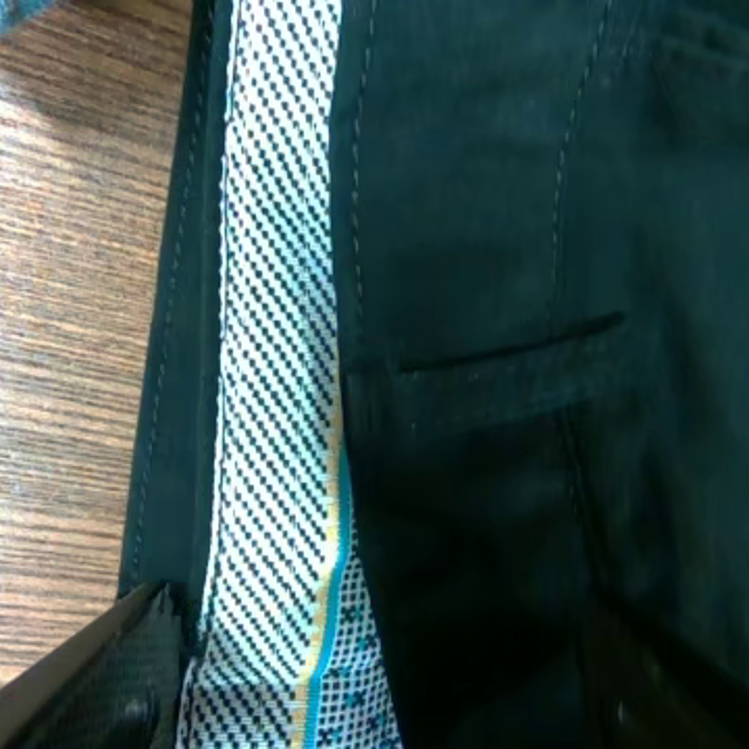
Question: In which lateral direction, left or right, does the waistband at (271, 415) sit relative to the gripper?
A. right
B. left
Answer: B

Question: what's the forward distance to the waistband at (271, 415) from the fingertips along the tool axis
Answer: 12 mm

